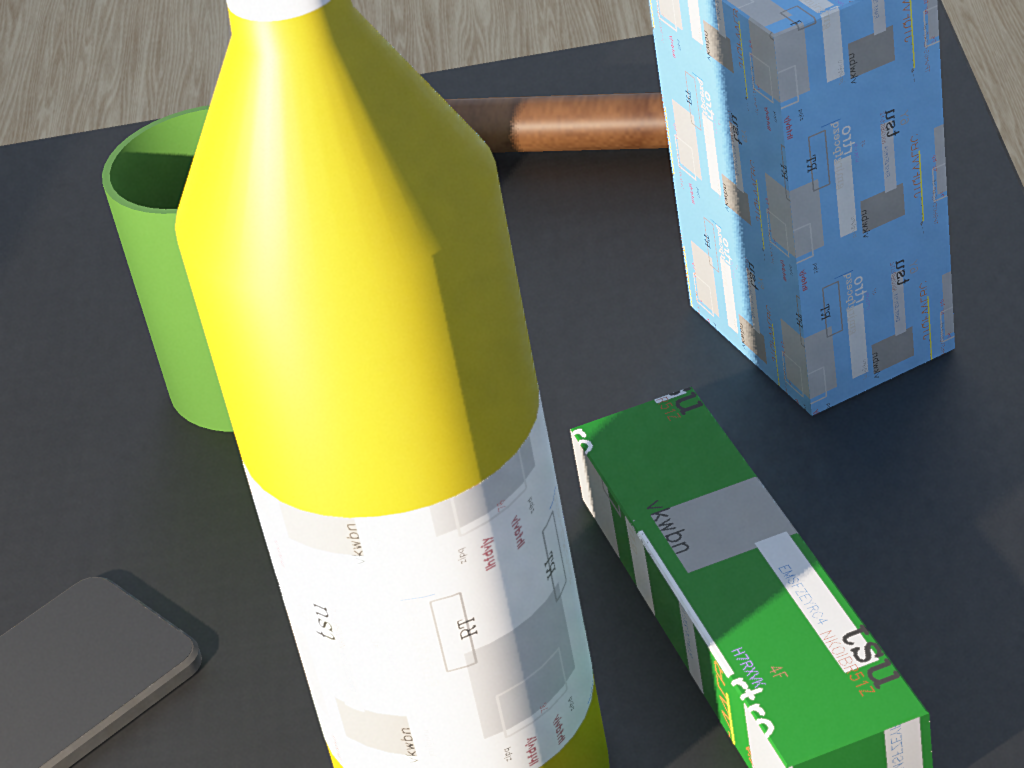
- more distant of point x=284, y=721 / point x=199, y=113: Point x=199, y=113
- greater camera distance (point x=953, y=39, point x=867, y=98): Point x=953, y=39
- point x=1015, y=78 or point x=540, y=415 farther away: Point x=1015, y=78
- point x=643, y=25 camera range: 234.8 cm
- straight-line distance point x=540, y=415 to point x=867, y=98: 21.9 cm
